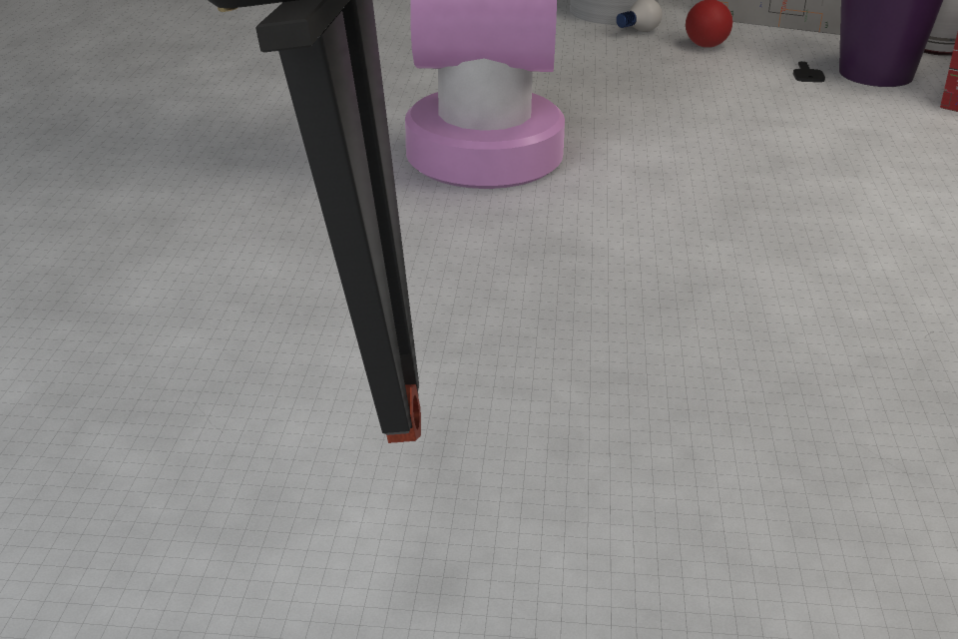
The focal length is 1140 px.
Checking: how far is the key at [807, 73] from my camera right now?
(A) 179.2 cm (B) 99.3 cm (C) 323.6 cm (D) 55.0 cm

B

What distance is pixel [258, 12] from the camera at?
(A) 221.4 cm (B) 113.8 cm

B

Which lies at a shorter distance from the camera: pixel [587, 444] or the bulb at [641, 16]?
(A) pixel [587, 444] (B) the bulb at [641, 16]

A

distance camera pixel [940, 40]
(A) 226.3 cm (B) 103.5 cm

B

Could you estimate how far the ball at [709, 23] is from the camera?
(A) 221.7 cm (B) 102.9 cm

B

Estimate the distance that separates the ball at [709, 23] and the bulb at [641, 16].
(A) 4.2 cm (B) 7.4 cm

B

